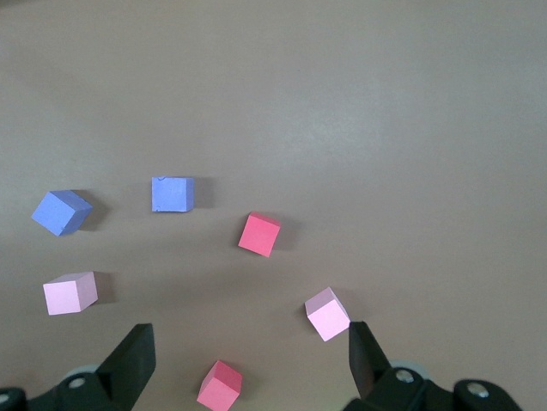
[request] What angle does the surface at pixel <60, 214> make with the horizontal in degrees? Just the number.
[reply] 1
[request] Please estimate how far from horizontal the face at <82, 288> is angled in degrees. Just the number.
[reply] 90
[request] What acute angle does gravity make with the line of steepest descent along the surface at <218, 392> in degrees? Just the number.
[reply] 89
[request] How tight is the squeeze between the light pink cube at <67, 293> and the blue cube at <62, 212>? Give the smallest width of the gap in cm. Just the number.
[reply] 8
